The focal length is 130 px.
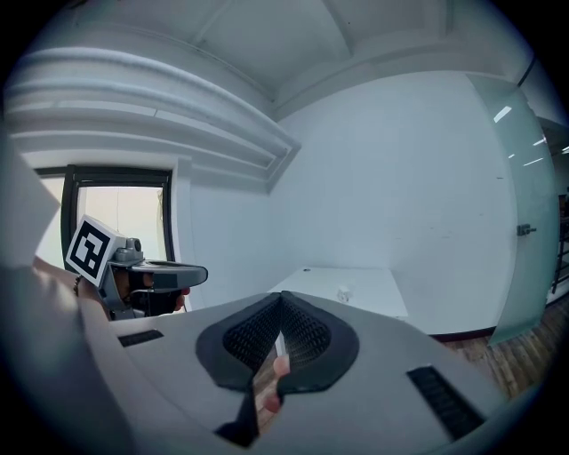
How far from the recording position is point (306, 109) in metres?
1.217

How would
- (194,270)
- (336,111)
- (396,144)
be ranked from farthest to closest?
(336,111), (396,144), (194,270)

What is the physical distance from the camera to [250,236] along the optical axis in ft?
4.390

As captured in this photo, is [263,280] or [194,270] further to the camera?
[263,280]

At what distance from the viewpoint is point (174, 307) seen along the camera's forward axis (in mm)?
154

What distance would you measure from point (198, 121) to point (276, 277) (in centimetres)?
171.5

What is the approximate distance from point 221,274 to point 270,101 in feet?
7.577

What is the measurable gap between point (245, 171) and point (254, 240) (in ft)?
2.455

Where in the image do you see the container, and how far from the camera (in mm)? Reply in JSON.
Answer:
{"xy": [343, 292], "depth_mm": 625}

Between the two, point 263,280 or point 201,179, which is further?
point 263,280

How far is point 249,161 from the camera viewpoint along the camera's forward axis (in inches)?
54.85

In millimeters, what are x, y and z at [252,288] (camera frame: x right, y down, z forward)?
(-330, 655, 1281)

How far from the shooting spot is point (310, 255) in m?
1.301

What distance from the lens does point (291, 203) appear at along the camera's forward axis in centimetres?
140.9

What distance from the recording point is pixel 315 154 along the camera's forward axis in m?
1.211

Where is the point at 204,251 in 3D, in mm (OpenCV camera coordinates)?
(-637, 214, 979)

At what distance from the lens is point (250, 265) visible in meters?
1.301

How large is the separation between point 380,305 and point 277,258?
1.174 metres
